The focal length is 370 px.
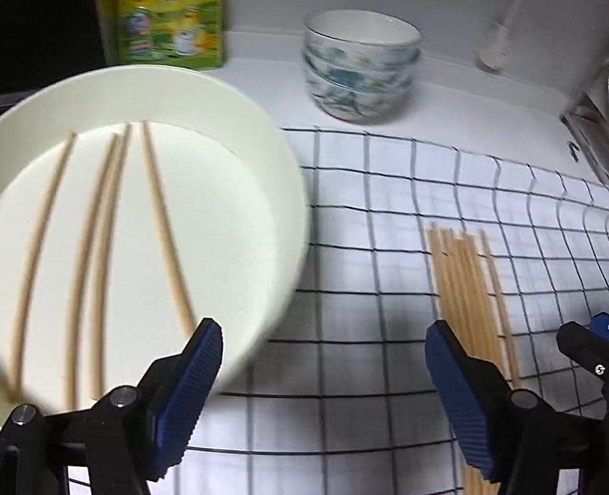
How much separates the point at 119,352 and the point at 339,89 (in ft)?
0.94

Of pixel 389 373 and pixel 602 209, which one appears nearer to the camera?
pixel 389 373

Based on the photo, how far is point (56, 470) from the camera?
5.8cm

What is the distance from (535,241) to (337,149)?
22.8 cm

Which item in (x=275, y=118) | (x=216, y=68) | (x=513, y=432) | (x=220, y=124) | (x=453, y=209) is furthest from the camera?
(x=216, y=68)

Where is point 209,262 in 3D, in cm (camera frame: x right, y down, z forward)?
(-6.5, 1.1, 24.9)

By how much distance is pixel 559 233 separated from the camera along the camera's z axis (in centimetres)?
34.2

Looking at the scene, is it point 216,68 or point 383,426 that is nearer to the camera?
point 383,426

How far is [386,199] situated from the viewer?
1.077ft

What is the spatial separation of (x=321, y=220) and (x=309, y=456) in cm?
18.6

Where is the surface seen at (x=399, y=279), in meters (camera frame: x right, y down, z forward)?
(0.076, 0.026, 0.289)

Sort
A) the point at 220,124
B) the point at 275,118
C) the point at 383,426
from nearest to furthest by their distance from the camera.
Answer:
the point at 383,426 < the point at 220,124 < the point at 275,118

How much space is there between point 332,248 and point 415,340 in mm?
98

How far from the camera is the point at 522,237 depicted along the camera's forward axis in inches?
13.07

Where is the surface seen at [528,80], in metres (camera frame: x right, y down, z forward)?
(0.339, -0.252, 0.441)

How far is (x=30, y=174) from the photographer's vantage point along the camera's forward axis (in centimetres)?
26.2

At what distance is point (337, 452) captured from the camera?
21.6 cm

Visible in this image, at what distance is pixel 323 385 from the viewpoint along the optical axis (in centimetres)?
23.9

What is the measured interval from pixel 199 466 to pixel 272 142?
0.22 m

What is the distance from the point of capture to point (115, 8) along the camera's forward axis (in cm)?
31.7

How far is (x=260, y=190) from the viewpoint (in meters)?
0.28

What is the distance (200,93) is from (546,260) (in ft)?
1.20

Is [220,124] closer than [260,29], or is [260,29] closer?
[220,124]
